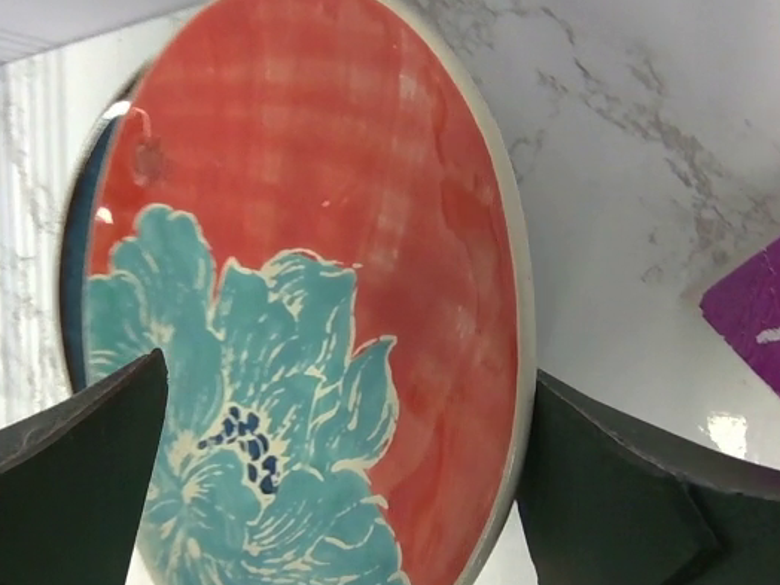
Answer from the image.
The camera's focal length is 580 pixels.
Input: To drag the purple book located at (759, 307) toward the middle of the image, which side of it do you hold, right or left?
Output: left
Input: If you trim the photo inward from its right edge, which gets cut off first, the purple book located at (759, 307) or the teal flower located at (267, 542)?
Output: the purple book
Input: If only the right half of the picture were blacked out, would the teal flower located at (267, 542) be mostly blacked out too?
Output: no
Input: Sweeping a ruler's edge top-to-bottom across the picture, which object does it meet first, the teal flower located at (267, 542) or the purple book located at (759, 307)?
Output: the purple book
